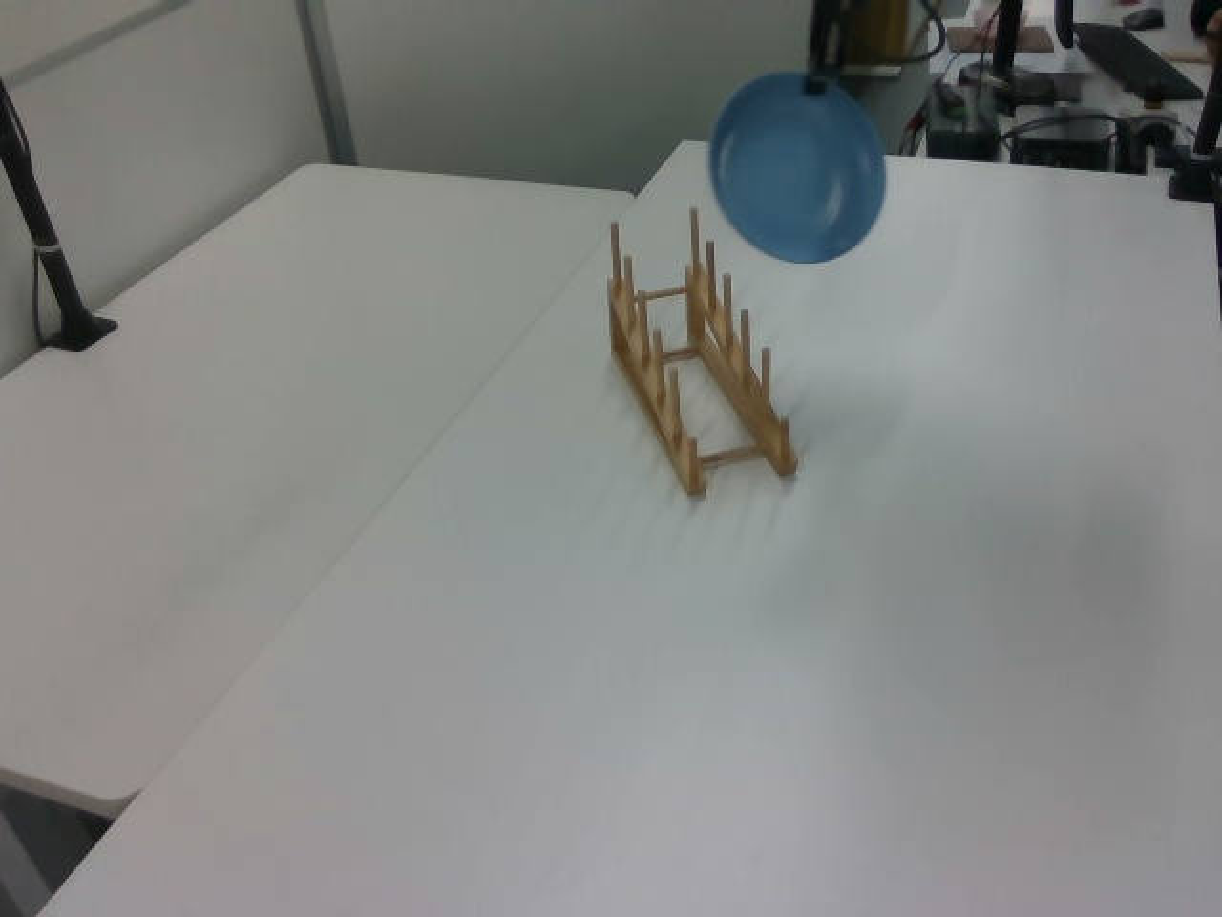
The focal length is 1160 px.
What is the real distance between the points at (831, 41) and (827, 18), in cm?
2.1
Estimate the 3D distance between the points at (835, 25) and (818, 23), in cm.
2.6
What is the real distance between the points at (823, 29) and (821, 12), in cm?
2.9
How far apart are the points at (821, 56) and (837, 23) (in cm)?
3.1
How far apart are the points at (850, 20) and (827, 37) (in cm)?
3.1
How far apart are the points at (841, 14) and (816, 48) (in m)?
0.066
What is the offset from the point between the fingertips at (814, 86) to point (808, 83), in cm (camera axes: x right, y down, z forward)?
-0.8, 0.1, -1.4
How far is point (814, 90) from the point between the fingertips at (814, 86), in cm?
1.7
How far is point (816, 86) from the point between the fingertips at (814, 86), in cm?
1.8
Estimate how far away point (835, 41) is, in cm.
109.1
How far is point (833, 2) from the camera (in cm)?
106.3
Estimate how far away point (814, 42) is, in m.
1.130
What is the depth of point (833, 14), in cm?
107.4
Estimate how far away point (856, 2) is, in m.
1.063
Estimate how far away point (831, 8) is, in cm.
106.9
